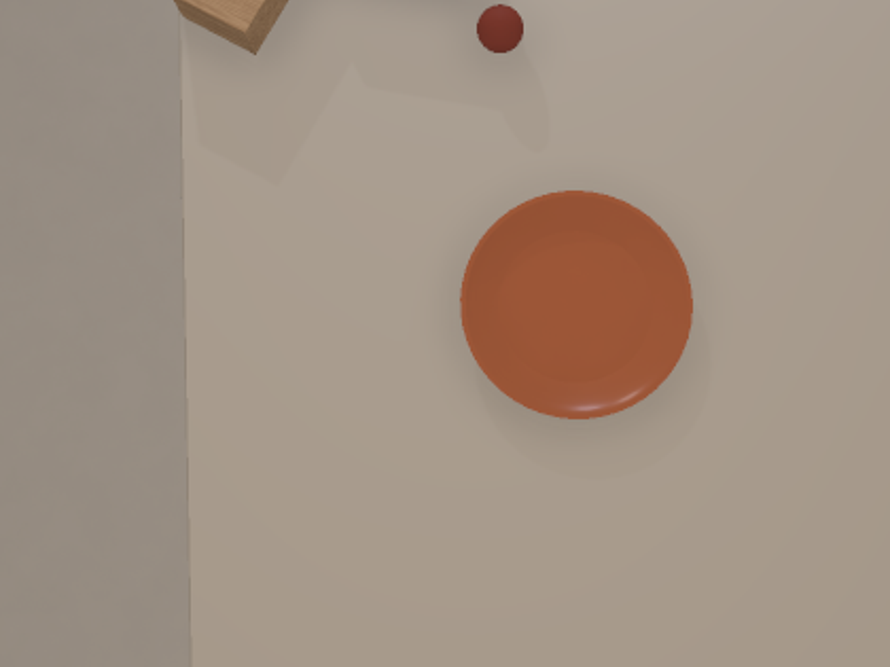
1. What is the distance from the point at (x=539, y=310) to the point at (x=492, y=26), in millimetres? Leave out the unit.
239
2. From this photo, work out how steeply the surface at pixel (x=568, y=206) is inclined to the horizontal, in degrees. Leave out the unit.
28
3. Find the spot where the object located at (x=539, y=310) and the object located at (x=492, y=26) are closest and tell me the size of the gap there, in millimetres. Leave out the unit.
128
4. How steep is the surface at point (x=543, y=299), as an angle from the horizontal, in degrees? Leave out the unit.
0
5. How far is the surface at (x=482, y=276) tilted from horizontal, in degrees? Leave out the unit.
28
